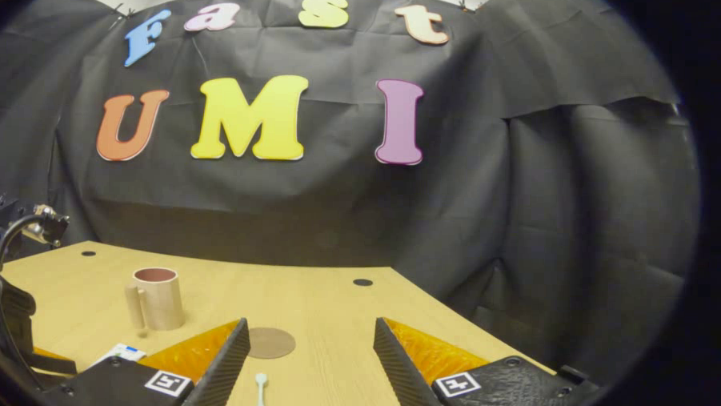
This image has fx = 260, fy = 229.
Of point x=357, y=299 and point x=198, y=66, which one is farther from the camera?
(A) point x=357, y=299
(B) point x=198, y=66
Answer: B
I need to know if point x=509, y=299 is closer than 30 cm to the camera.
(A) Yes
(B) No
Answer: B
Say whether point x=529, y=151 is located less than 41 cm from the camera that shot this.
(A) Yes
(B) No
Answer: B
